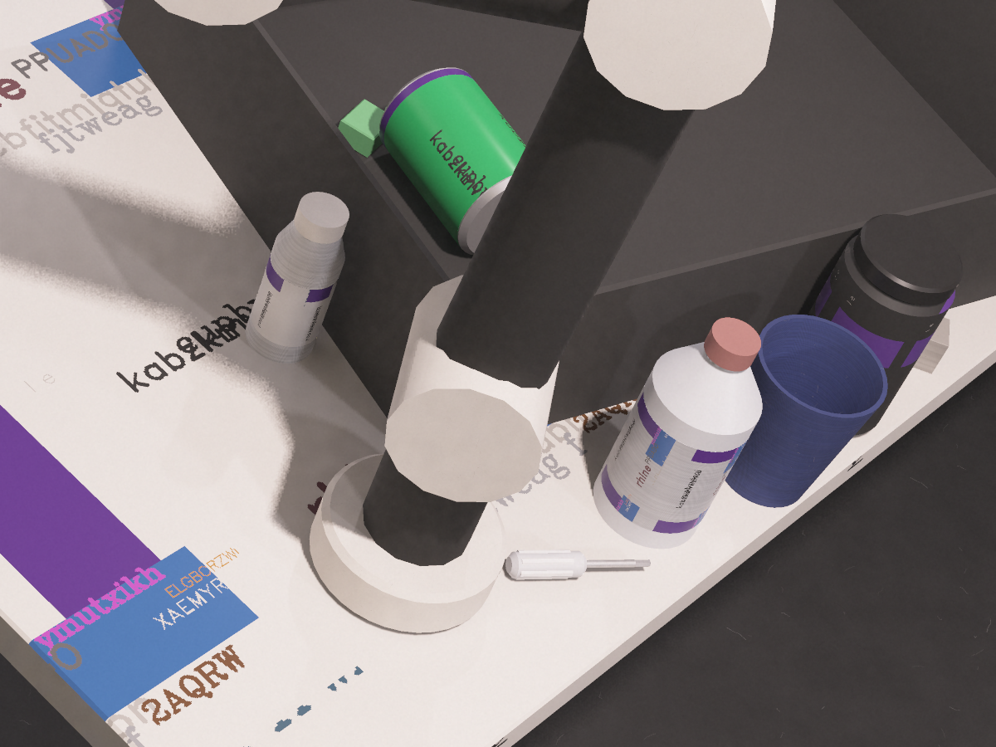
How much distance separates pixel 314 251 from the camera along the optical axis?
141.8cm

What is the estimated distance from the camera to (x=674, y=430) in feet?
4.59

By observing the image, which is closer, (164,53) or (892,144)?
(164,53)

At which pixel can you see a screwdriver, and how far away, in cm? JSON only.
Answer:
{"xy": [559, 563], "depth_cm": 141.3}

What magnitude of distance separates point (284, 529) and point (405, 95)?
341 mm

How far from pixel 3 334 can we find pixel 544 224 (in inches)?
15.79

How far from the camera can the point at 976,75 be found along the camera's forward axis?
182.9cm

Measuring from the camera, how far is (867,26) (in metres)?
1.91

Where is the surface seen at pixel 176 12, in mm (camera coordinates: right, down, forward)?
(-148, -167, 1121)

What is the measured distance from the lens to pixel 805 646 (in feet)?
8.74

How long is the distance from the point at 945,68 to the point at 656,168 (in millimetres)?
757

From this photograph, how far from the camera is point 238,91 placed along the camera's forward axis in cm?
153.1

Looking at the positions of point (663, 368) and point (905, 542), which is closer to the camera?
point (663, 368)

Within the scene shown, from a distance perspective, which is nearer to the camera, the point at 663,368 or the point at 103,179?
the point at 663,368

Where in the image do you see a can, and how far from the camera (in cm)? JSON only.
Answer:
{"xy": [452, 149], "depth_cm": 156.1}

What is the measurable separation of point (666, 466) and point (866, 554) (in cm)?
142.2

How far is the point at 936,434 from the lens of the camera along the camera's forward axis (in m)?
2.97

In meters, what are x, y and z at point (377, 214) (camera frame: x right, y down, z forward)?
(-0.071, -0.094, 1.432)

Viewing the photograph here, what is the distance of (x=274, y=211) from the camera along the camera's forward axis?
152.7 cm
